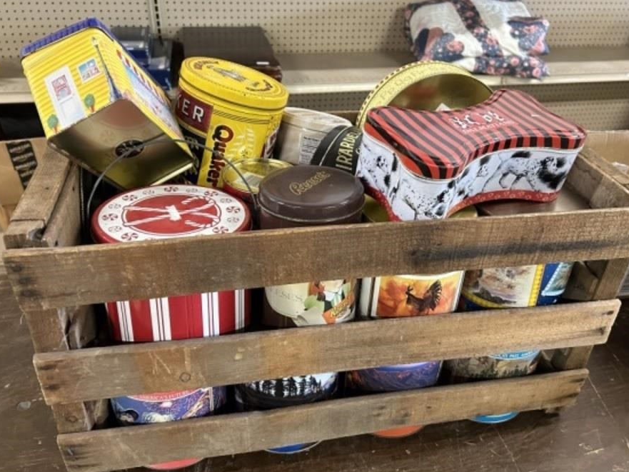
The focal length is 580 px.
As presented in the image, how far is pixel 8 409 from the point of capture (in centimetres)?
112

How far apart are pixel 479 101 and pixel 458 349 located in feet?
1.57

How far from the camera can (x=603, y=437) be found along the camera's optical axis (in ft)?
3.60

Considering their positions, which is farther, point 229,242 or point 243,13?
point 243,13

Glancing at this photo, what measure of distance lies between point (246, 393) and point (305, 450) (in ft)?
0.56

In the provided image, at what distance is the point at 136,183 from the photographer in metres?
1.02

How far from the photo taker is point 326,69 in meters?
1.89

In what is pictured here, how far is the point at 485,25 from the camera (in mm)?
1826

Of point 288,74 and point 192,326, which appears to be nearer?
point 192,326

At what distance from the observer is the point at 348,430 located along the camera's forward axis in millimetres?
1011

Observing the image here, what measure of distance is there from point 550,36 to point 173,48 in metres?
1.39

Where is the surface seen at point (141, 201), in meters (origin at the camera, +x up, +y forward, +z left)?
(0.05, 0.91, 0.27)

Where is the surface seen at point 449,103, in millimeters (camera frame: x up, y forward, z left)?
(256, 1126, -261)

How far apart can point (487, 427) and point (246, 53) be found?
1164 mm

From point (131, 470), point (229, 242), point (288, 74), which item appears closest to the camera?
point (229, 242)

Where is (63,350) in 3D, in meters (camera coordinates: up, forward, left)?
(-0.16, 0.84, 0.36)

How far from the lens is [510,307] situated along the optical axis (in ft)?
3.23

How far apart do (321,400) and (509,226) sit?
0.43 meters

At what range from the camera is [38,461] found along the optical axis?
1.02 m

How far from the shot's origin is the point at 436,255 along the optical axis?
0.86 metres

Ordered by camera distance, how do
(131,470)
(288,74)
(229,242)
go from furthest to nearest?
(288,74)
(131,470)
(229,242)

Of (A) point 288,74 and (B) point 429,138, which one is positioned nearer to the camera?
(B) point 429,138

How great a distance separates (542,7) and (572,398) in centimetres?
158
